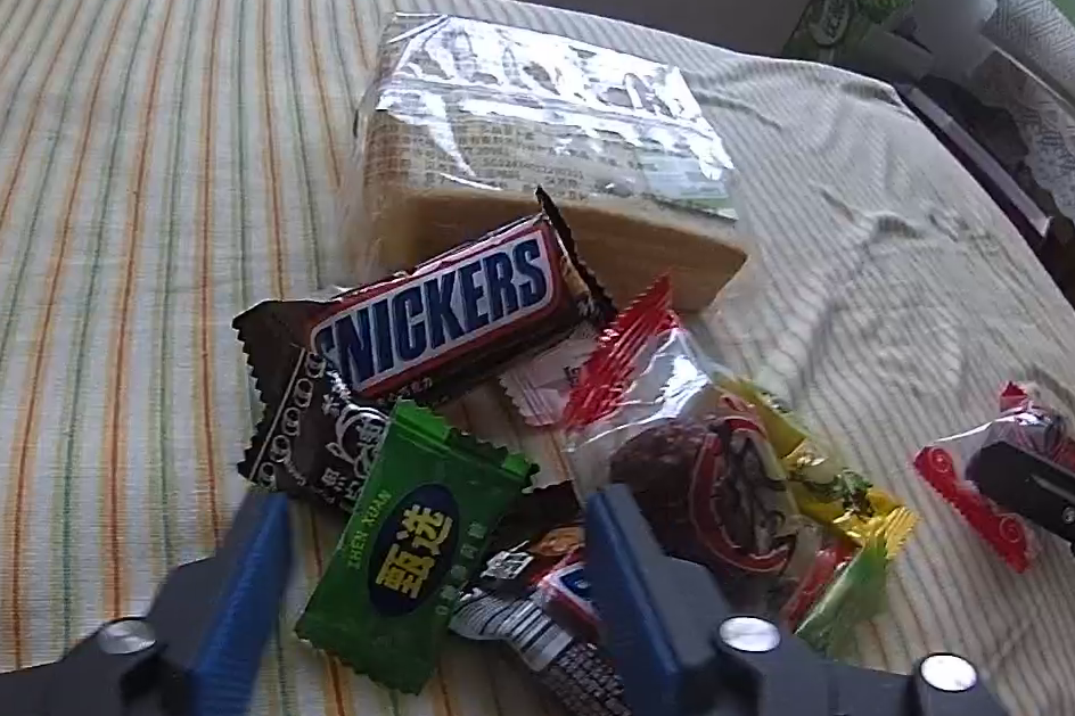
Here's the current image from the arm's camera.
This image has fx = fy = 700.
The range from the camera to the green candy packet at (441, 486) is 0.11 meters.
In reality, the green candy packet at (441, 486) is 0.02 meters wide.
